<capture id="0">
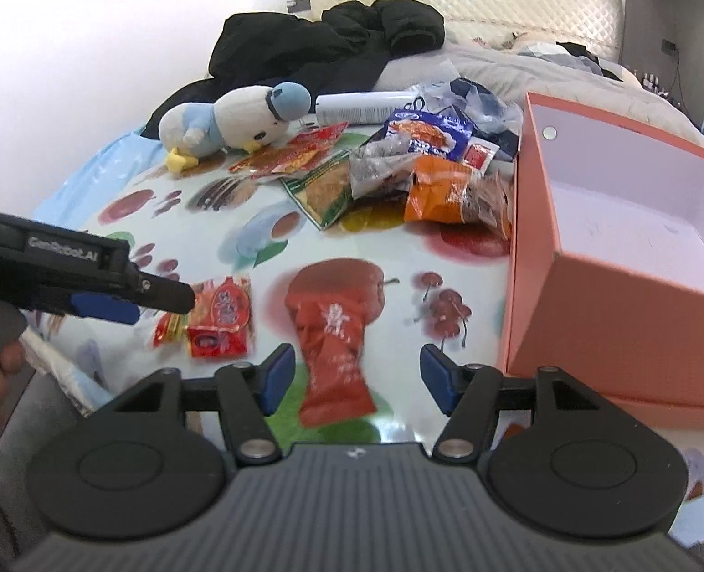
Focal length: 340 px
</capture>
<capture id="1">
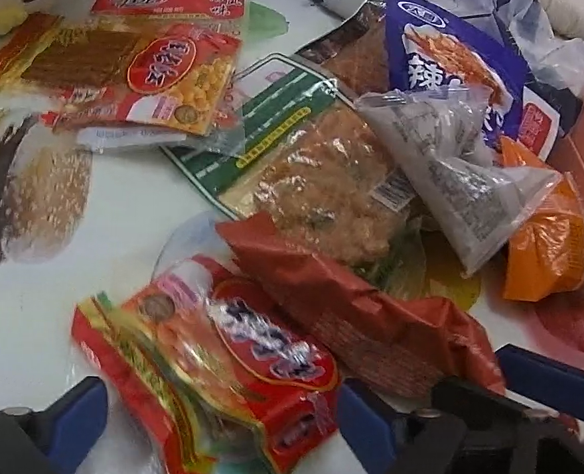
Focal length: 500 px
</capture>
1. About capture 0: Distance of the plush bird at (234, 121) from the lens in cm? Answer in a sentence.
It's roughly 44.7 centimeters from the lens.
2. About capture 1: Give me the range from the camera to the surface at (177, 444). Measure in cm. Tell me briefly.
14.3 centimeters or so.
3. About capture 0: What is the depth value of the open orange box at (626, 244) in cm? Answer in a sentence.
I'd estimate 27.9 centimeters.
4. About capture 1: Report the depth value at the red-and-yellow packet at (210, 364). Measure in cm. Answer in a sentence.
The red-and-yellow packet at (210, 364) sits about 16.3 centimeters away.
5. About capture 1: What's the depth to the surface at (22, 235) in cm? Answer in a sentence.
It's about 18.3 centimeters away.
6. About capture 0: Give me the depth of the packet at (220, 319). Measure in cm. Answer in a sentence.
I'd estimate 23.9 centimeters.
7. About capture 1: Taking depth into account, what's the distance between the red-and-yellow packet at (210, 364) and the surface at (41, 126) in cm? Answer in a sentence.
It comes to 14.7 centimeters.
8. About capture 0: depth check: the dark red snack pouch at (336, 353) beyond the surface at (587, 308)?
yes
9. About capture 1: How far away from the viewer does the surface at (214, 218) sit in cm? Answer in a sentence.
It's 21.9 centimeters away.
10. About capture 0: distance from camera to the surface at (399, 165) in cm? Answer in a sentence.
It's 30.7 centimeters away.
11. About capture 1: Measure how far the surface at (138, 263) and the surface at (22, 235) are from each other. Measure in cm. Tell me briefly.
Somewhere around 5.1 centimeters.
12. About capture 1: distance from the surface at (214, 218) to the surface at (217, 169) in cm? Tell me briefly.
2.8 centimeters or so.
